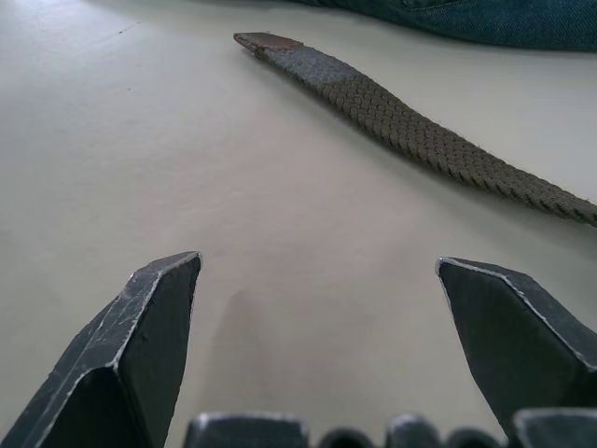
the belt at [420, 140] distance from viewpoint: 16 centimeters.
camera range to pixel [165, 93]: 19 centimeters.
depth to pixel [520, 331]: 7 centimeters.
the belt at [420, 140] to pixel [143, 330] dist: 14 centimeters.
nearer item, pixel [143, 330] vs pixel [64, 252]: Pixel [143, 330].
